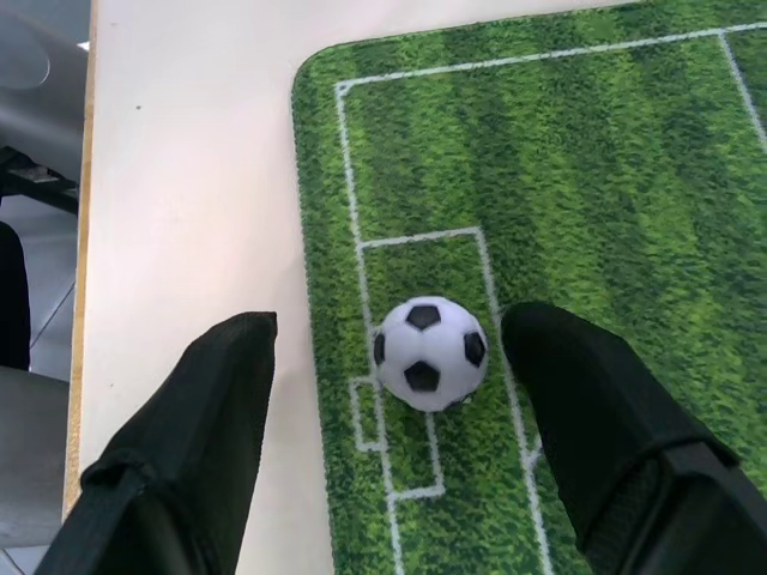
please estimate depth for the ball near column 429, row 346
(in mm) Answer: 94mm
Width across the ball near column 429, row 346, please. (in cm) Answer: 2.4cm
